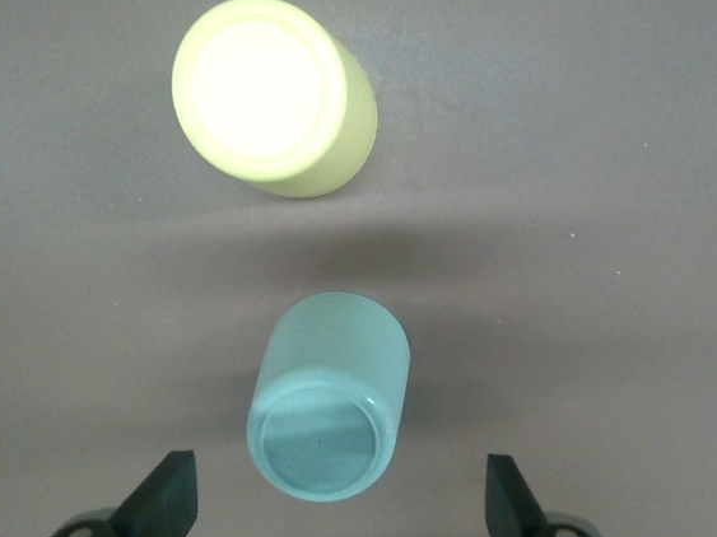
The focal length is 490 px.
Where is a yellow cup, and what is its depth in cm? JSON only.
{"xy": [275, 103], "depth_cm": 15.6}
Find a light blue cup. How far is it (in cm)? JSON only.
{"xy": [331, 383], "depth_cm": 17.8}
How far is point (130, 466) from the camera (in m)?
0.28
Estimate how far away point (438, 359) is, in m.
0.27
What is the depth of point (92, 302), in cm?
25.8
